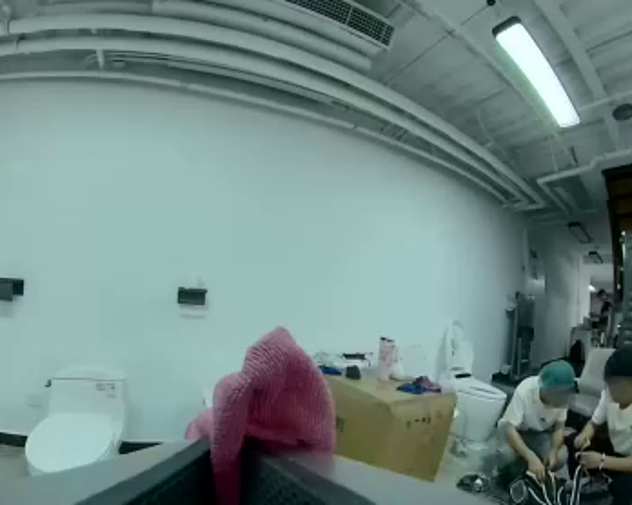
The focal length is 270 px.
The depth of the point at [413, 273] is 2.50 m.
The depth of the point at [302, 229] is 1.98 m.
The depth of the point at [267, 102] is 1.92 m.
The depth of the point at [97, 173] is 1.34 m.
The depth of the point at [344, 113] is 2.30 m.
